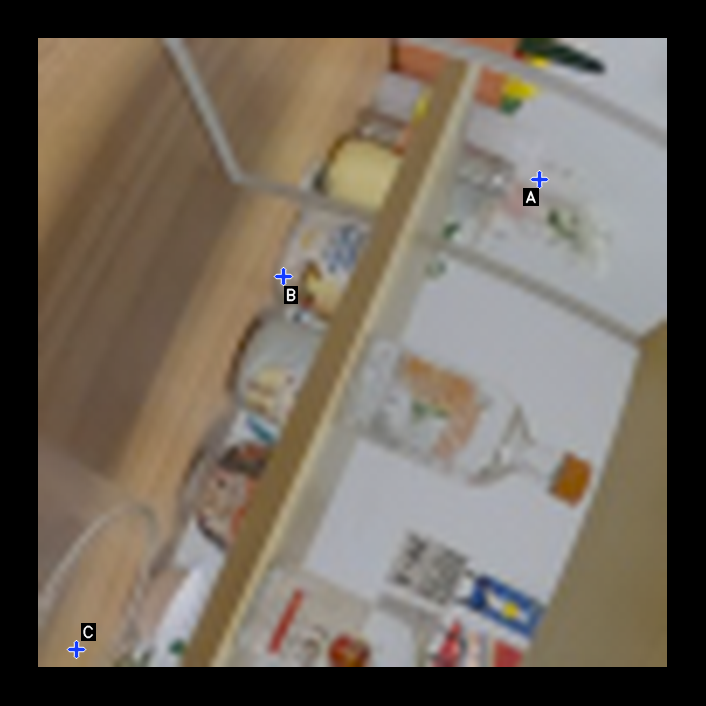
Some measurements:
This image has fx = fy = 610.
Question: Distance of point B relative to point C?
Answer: About 531 mm

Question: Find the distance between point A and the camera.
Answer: About 1476 mm

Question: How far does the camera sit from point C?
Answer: About 135 mm

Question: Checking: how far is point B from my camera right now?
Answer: About 641 mm

